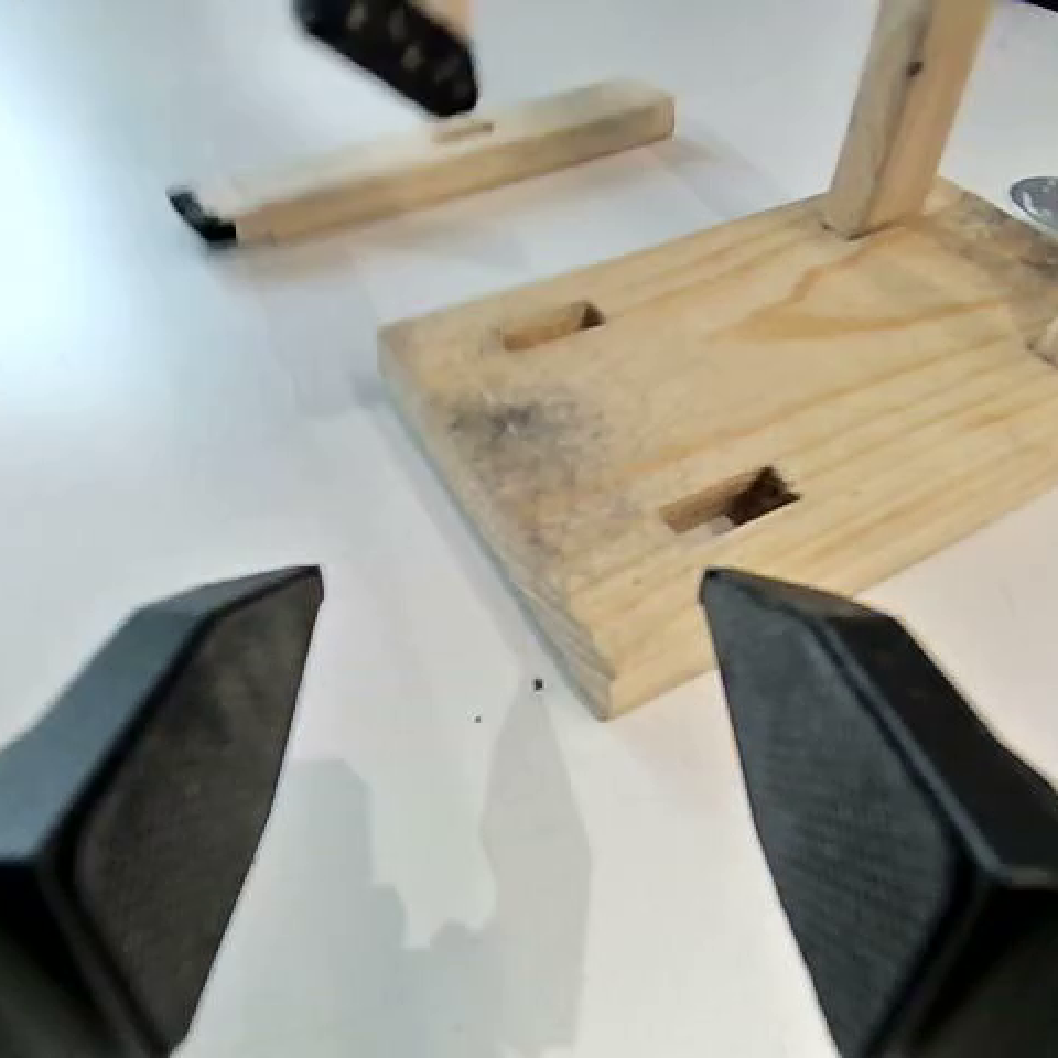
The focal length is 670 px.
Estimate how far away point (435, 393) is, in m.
0.19
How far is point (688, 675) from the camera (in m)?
0.16
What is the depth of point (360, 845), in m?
0.14
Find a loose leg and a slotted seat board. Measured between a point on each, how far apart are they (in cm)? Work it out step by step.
Loose leg: at (437, 164), depth ≈ 29.5 cm
Slotted seat board: at (812, 419), depth ≈ 18.3 cm
Offset in the image plane ≈ 17.6 cm
Depth offset = 29.5 − 18.3 = 11.2 cm
Total distance = √(offset in the image plane² + depth offset²) = √(17.6² + 11.2²) = 20.9 cm
